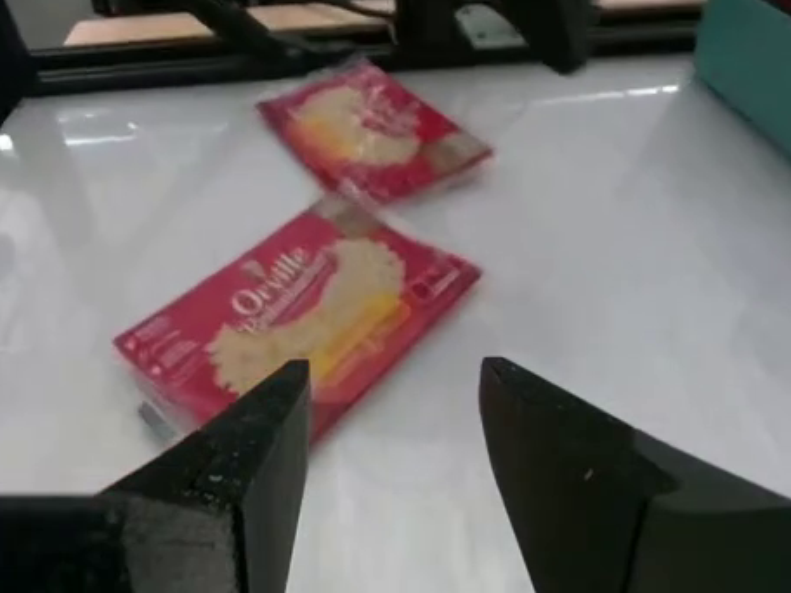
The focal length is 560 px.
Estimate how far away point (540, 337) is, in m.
0.273
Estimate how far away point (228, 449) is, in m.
0.068
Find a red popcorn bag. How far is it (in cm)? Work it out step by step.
Position in the image: (333, 295)
Endpoints: (167, 420), (428, 246)
Apparent size = √((428 - 167)² + (420 - 246)²) = 314 px
True size ≈ 15.8 cm
Depth = focal length · true size / apparent size = 560 · 15.8 / 314 = 28.2 cm
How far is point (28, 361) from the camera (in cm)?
27.6
